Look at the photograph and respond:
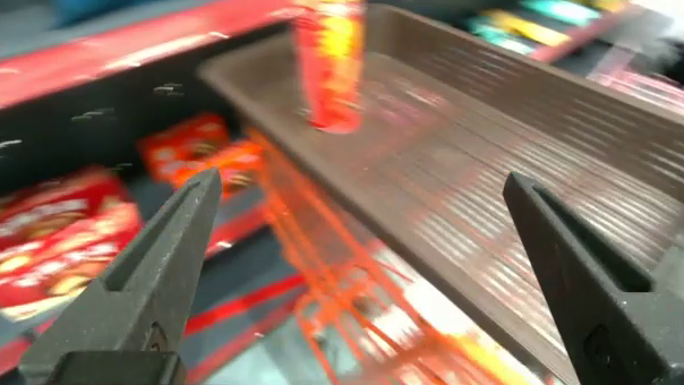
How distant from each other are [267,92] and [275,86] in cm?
1.6

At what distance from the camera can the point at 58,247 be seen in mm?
572

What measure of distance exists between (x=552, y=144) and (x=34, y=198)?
82.8cm

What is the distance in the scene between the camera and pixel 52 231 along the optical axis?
58.9 centimetres

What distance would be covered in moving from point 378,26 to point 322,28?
0.790 ft

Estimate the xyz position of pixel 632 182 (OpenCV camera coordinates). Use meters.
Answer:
(0.346, -0.011, 0.438)

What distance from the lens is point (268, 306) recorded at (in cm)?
99.4

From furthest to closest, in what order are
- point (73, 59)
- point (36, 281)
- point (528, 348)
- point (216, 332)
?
1. point (216, 332)
2. point (36, 281)
3. point (73, 59)
4. point (528, 348)

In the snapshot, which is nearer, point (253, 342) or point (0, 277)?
point (0, 277)

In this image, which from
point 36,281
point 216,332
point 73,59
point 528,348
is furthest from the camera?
point 216,332

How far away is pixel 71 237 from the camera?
580 mm

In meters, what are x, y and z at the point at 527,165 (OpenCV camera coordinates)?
(0.231, -0.033, 0.461)

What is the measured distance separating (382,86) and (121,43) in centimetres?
35.1

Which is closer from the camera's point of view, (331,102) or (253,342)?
(331,102)

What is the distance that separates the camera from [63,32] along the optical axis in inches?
16.12

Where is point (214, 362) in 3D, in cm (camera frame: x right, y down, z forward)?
(-32.0, 42.9, 92.4)

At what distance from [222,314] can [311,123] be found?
0.64 m

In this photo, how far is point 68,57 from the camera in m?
0.42

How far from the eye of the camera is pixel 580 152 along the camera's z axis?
472 millimetres

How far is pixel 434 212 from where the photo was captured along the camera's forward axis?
422mm

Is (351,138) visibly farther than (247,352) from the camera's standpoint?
No

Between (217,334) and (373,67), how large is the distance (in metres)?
0.75

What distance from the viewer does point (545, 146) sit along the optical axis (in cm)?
48.2
